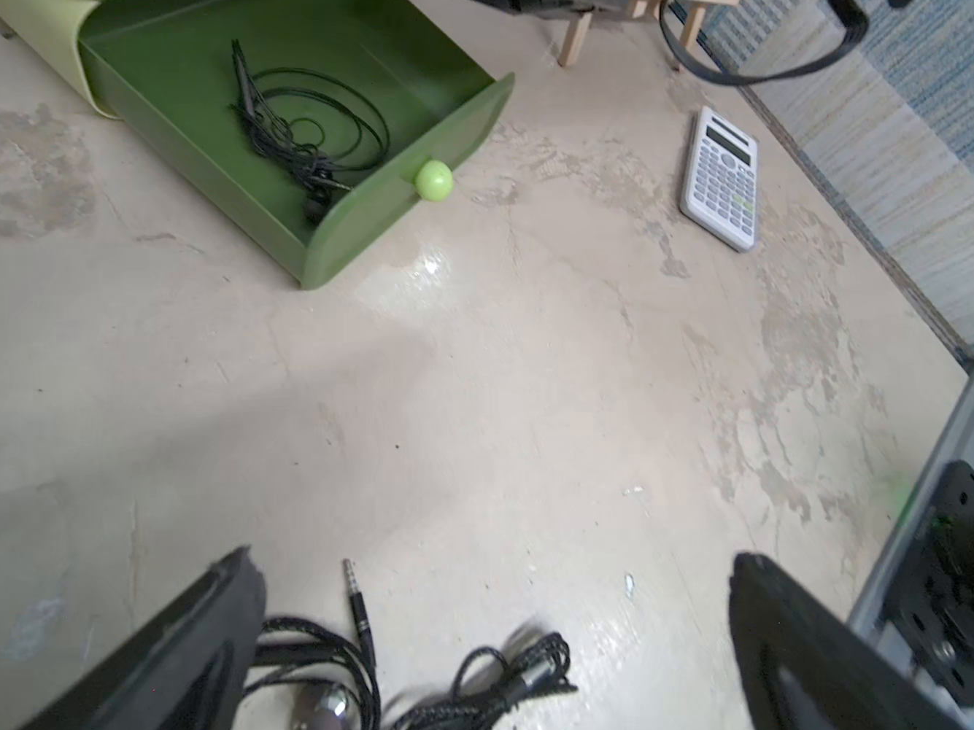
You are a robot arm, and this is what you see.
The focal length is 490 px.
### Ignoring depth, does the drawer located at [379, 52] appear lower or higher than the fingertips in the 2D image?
Higher.

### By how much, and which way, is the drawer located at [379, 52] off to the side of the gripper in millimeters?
94 to the left

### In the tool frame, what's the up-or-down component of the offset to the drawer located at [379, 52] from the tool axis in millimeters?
76 up

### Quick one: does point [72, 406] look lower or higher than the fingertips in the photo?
Higher.

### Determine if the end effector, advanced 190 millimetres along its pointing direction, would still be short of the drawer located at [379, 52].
Yes.

